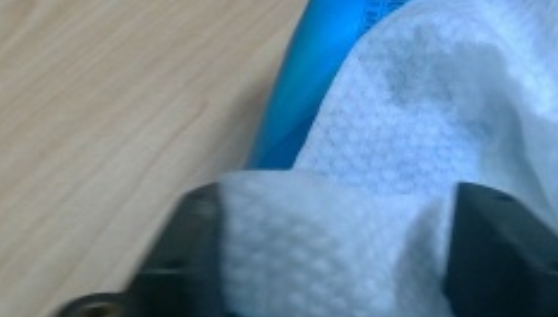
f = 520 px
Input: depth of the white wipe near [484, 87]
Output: 0.120m.
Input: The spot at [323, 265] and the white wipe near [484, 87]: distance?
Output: 0.063m.
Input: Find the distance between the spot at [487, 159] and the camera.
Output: 0.108m.
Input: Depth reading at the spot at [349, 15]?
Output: 0.158m.
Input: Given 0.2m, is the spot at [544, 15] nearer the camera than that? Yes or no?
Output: Yes.
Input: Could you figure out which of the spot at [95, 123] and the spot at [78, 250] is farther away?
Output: The spot at [95, 123].
